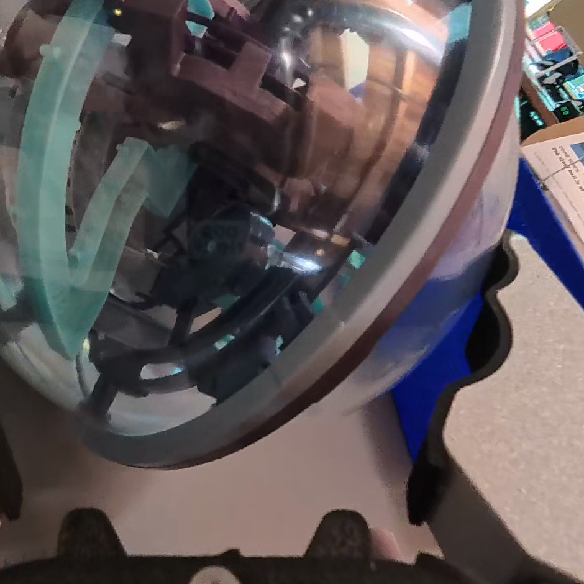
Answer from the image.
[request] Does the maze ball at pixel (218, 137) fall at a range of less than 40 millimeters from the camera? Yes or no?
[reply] No
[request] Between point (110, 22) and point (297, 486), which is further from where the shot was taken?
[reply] Point (297, 486)
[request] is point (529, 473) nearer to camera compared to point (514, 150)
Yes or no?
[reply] Yes
